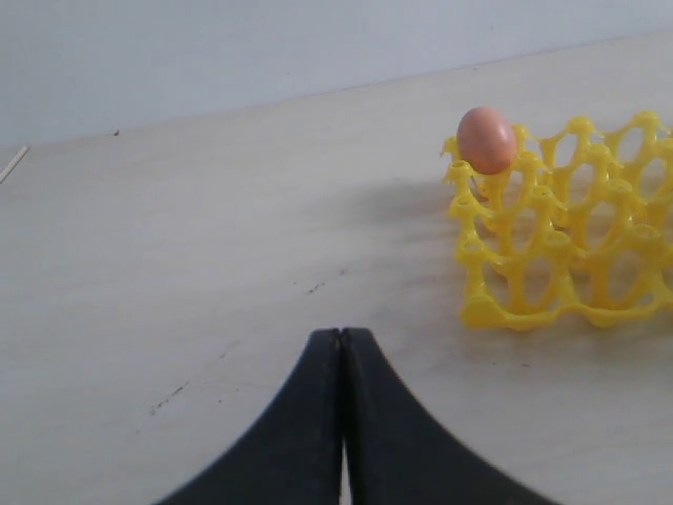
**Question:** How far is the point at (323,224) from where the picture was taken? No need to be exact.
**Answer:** about 435 millimetres

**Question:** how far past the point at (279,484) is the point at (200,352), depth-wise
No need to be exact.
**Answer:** about 279 millimetres

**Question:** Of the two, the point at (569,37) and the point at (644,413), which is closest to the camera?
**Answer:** the point at (644,413)

